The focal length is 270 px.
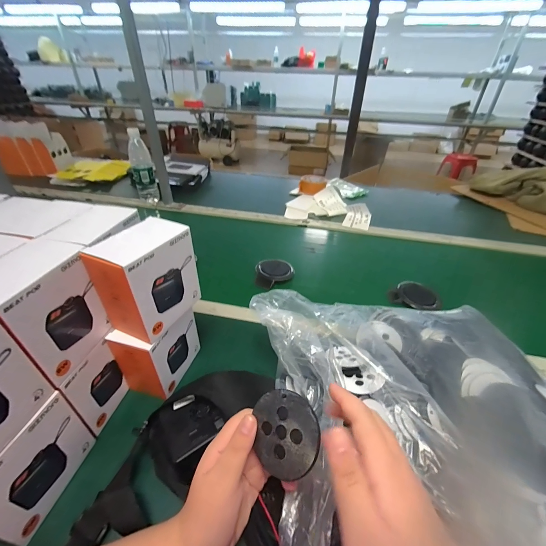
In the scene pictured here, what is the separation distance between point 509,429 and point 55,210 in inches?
25.49

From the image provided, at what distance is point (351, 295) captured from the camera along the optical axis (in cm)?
115.9

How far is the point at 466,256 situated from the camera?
2.873 feet

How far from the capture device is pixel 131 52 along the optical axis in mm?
684

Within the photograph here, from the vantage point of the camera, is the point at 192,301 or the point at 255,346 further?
the point at 255,346

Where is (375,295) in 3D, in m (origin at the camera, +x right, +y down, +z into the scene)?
(0.431, 0.093, 1.128)

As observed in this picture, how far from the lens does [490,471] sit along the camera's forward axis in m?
0.26

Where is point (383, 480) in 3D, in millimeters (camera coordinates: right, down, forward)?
(66, 124, 159)

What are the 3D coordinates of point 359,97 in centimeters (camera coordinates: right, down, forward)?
(73.3, -149.1, 226.9)

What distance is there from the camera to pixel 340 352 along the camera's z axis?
0.40m

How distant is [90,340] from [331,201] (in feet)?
2.74

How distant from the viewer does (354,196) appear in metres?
1.04

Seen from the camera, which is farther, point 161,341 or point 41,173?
point 41,173

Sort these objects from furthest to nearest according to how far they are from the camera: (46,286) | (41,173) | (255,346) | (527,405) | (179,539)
(41,173), (255,346), (527,405), (46,286), (179,539)

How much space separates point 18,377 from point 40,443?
7.7 centimetres

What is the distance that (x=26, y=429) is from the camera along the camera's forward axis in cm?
24.1

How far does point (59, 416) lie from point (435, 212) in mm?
1296

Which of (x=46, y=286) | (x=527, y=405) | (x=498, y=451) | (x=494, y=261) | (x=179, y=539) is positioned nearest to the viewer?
(x=179, y=539)

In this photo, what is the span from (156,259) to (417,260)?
0.95 meters

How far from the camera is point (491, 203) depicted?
1033mm

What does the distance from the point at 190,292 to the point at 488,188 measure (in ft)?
4.08

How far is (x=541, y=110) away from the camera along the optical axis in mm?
1871

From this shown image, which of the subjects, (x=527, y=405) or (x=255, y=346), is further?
(x=255, y=346)
